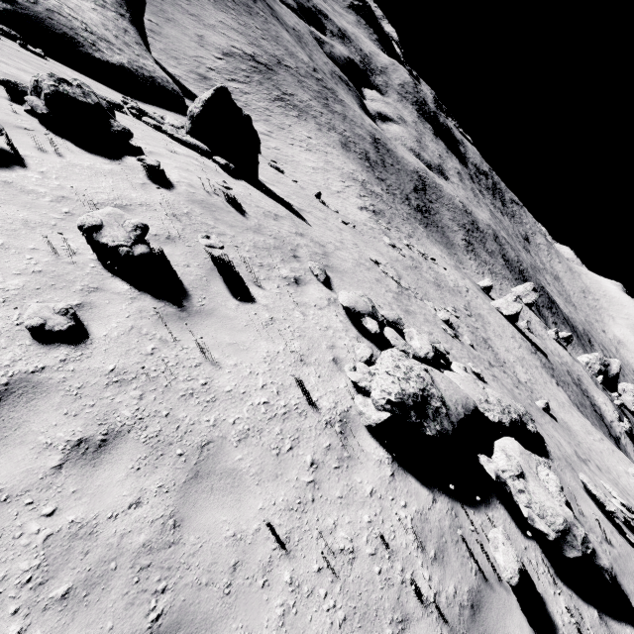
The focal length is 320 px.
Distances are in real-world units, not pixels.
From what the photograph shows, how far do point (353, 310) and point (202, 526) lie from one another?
5.27 metres

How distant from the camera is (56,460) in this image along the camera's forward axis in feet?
10.7

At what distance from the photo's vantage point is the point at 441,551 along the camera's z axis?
4.48 meters

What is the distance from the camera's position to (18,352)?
145 inches

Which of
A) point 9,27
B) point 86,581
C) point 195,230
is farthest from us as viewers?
point 9,27

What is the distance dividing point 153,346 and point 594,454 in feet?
65.1

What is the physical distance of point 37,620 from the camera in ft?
8.58

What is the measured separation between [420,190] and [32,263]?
8243cm

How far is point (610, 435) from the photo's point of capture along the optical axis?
35938 millimetres

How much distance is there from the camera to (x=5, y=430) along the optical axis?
3193 mm

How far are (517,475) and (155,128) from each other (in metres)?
16.8

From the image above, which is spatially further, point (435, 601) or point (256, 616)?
point (435, 601)

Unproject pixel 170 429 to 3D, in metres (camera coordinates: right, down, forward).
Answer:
(-1.81, 1.39, 3.92)

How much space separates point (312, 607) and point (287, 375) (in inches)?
114

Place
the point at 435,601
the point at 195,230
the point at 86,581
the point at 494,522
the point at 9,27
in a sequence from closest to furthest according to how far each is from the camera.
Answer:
1. the point at 86,581
2. the point at 435,601
3. the point at 494,522
4. the point at 195,230
5. the point at 9,27

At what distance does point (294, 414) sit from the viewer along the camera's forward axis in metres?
4.80

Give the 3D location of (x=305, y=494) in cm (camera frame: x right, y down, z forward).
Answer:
(-15, 234, 418)

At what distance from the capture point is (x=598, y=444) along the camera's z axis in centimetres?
1673

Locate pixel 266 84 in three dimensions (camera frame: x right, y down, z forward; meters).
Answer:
(-7.36, -34.17, 46.62)

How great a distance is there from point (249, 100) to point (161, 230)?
41.5 m

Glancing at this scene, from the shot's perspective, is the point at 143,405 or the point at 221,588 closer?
the point at 221,588

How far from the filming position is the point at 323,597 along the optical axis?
354 centimetres

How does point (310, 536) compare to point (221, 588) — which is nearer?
point (221, 588)
